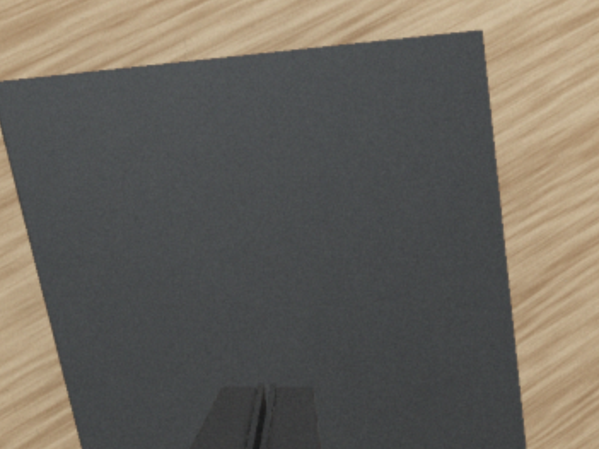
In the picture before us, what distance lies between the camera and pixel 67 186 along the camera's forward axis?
6.83 inches

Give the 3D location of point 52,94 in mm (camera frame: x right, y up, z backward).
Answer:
(-69, 36, -171)

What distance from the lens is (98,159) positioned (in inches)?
6.87

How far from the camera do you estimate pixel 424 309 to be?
0.20 metres

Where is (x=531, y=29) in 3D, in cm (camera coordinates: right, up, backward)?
(10.0, 8.3, -24.3)

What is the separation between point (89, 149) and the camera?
17.4 cm

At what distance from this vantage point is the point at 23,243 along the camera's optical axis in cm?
21.1

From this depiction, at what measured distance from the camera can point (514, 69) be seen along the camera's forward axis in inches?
9.56

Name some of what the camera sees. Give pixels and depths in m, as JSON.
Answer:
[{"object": "box", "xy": [279, 268], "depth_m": 0.188}]

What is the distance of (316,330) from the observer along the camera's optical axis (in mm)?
192

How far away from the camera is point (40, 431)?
8.58 inches
